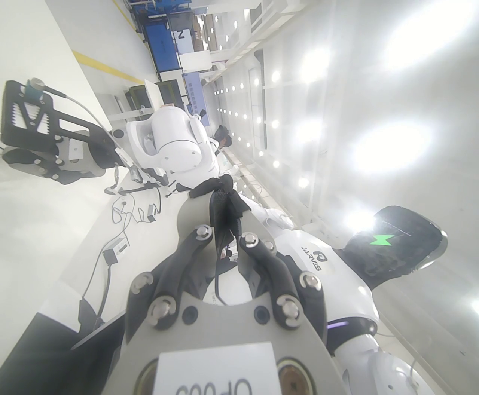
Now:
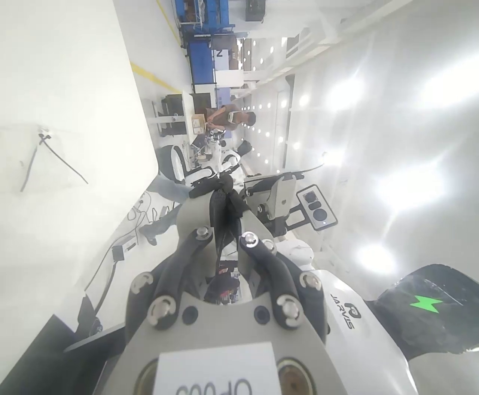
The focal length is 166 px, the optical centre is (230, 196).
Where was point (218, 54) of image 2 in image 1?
[180, 36]
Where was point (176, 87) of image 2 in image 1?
[138, 77]
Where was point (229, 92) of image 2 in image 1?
[199, 76]
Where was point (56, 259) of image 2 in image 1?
[30, 256]
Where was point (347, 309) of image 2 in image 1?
[315, 256]
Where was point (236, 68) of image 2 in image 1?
[201, 49]
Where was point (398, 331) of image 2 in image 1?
[362, 268]
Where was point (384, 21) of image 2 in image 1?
out of view
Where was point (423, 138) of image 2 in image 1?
[390, 99]
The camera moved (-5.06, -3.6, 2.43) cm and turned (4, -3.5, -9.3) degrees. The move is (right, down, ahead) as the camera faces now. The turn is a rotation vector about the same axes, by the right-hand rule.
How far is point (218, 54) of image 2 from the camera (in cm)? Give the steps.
Same point in image 1: (180, 36)
Lens distortion: small
Corrected for the turn = (180, 36) rotated by (-4, 3.5, 9.3) degrees = (217, 54)
Parallax in x = 217 − 218 = -1 px, too small to triangulate
Estimated depth ≈ 563.3 cm
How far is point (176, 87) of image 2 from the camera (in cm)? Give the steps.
Same point in image 1: (138, 77)
Lens distortion: small
Corrected for the turn = (138, 77) rotated by (-4, 3.5, 9.3) degrees = (173, 85)
Parallax in x = 173 − 176 = -3 px, too small to triangulate
Estimated depth ≈ 407.5 cm
